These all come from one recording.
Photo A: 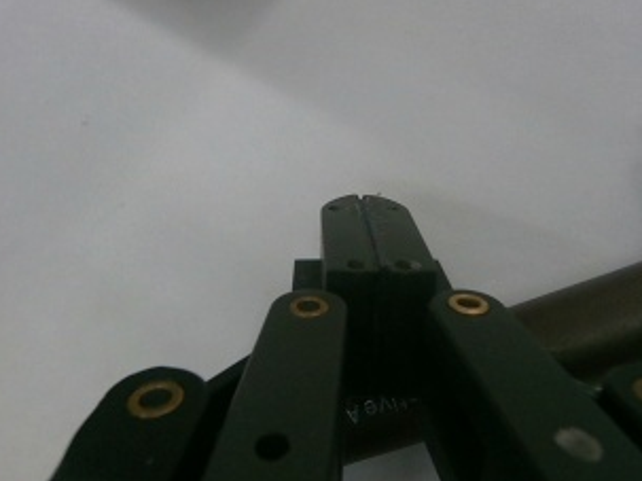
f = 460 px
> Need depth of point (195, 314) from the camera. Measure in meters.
0.121 m
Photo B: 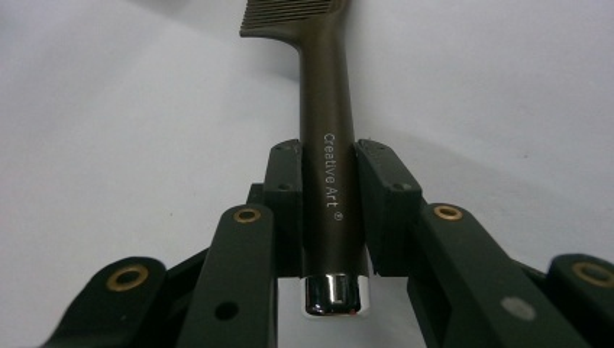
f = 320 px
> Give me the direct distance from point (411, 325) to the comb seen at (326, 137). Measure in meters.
0.067 m
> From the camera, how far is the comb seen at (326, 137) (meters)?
0.092 m
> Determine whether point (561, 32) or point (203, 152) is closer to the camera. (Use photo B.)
Point (561, 32)
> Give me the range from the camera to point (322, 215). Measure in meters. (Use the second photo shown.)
0.085 m
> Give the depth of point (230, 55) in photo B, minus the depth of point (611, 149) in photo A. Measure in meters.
0.073 m
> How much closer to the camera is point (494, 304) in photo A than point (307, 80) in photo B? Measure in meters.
0.030 m
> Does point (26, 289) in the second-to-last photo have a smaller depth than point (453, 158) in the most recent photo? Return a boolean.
False
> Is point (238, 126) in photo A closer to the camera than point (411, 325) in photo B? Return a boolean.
False
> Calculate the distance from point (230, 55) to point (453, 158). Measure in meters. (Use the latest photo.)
0.127 m
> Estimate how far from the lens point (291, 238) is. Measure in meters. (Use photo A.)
0.118 m
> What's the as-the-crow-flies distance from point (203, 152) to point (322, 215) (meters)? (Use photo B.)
0.092 m
